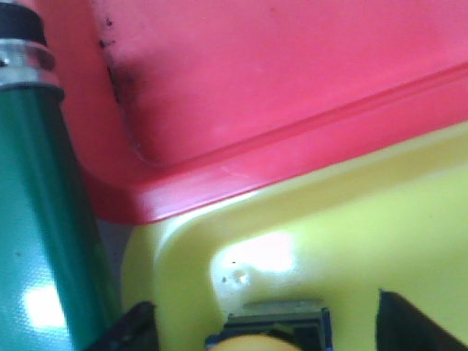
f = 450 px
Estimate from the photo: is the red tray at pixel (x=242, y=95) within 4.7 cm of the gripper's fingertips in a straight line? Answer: no
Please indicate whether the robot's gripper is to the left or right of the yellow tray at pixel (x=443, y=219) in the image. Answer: left
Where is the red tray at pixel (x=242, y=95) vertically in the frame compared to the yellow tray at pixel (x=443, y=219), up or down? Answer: up
